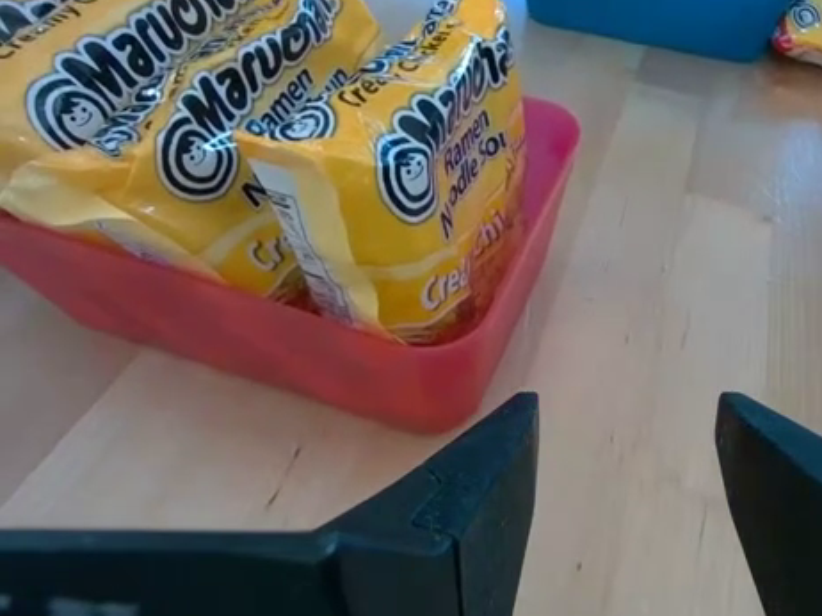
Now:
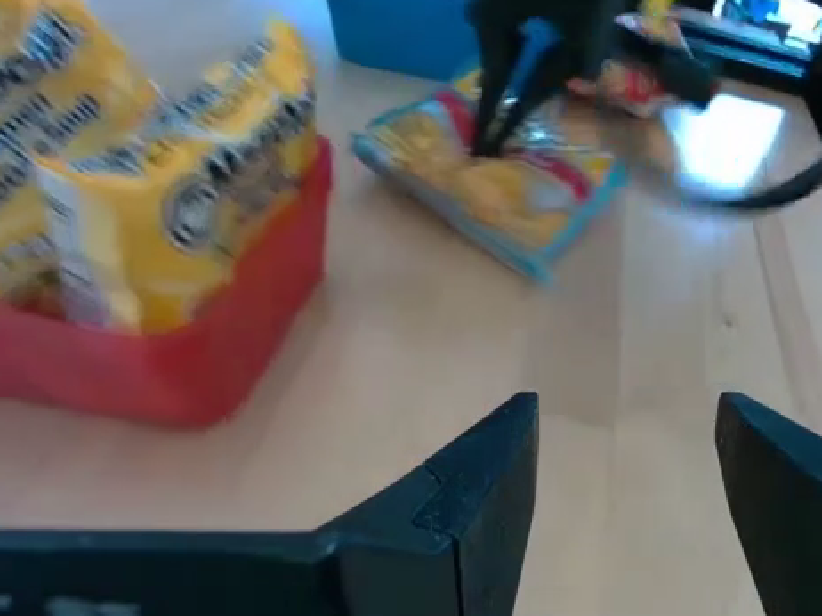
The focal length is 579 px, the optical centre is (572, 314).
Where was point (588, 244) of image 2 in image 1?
[819, 231]
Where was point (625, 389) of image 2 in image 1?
out of view
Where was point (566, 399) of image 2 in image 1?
[821, 418]
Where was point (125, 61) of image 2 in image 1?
[372, 29]
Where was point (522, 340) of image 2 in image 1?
[762, 345]
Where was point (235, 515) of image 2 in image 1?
hidden
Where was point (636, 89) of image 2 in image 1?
out of view
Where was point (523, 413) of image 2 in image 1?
on the gripper
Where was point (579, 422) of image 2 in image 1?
out of view
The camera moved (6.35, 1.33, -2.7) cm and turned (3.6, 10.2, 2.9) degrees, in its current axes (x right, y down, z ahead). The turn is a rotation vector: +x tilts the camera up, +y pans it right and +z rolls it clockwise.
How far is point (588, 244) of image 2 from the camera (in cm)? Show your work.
Match in image 1: (819, 231)
Lens distortion: small
With the camera's turn undone = (819, 231) rotated by (-3.6, -10.2, -2.9) degrees = (700, 262)
Parallax in x = 700 - 588 = 112 px
Pixels from centre = 700 - 572 = 128 px
Depth = (focal length · move right - pixels from centre · move ahead) / parallax = (579 · 6.35 - 128 · (-2.7)) / 112 = (3676.65 - (-345.6)) / 112 = 4022.25 / 112 = 35.9 cm
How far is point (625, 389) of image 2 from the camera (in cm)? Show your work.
Match in image 1: out of view, so can't triangulate
Depth ≈ 28.4 cm
